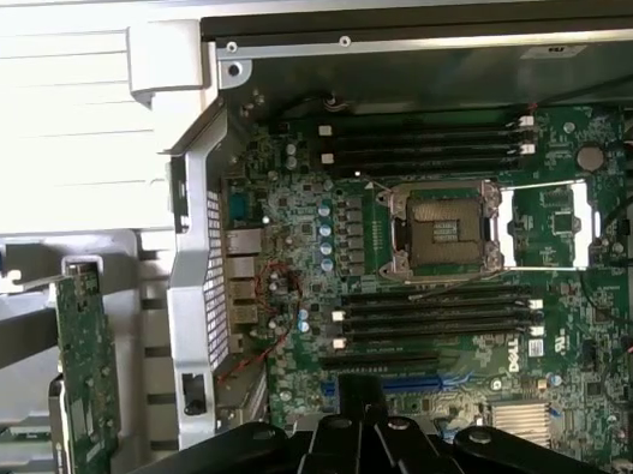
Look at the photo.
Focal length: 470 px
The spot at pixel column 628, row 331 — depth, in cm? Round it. The camera is separated from the spot at pixel column 628, row 331 by 36 cm.
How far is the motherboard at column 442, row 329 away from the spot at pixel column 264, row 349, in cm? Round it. In the real scene, the motherboard at column 442, row 329 and the spot at pixel column 264, row 349 are separated by 14 cm, point to point.
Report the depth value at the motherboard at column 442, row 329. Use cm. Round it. The distance from the camera to the motherboard at column 442, row 329 is 36 cm.
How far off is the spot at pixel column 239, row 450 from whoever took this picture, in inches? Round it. The spot at pixel column 239, row 450 sits 4 in from the camera.
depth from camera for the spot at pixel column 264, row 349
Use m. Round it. The distance between the lens and the spot at pixel column 264, row 349 is 0.36 m.
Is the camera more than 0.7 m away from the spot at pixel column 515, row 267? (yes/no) no
